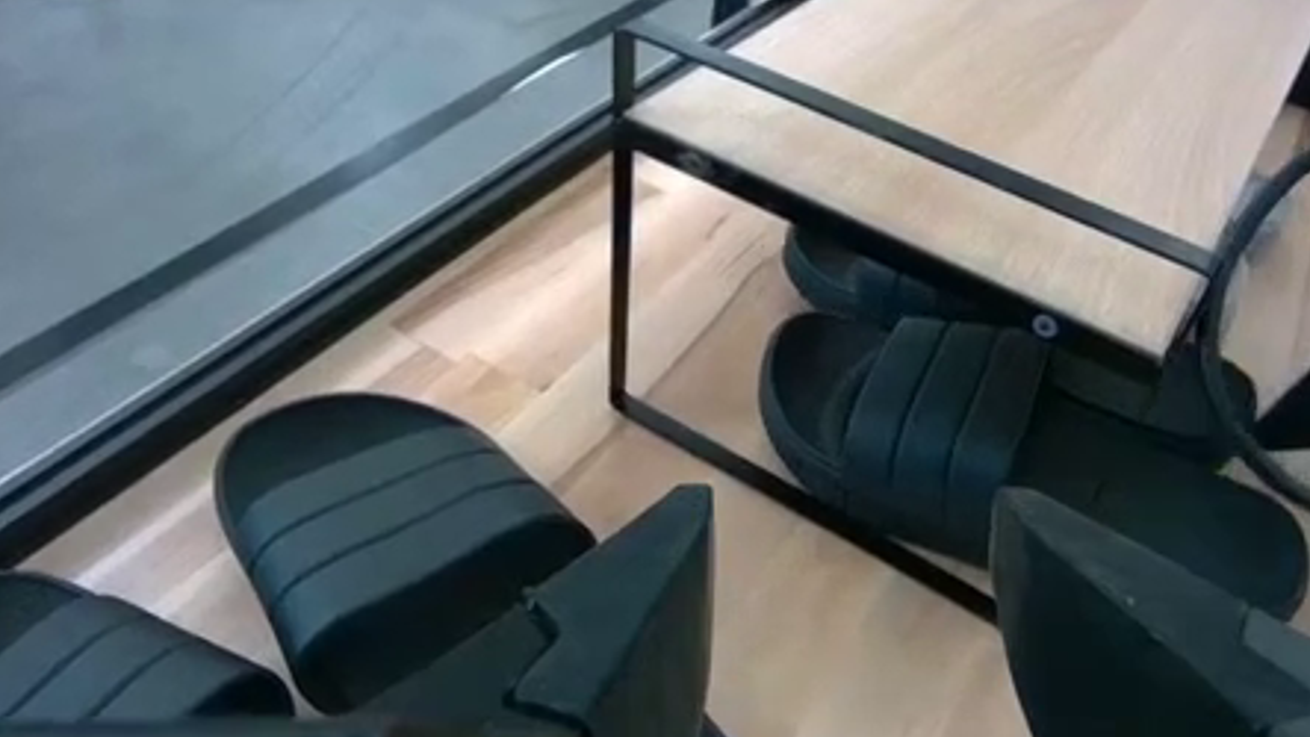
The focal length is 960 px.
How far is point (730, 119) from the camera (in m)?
0.333
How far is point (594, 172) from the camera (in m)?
0.560
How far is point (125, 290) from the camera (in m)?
1.654
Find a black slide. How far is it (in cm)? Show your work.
Pixel: (922, 414)
Edges: (762, 406), (1262, 494)
Size in pixels = sqrt((1262 - 762)^2 + (494 - 406)^2) = 508 px
Actual size: about 22.2 cm
Depth = focal length * actual size / size in pixels = 960 * 22.2 / 508 = 42.0 cm
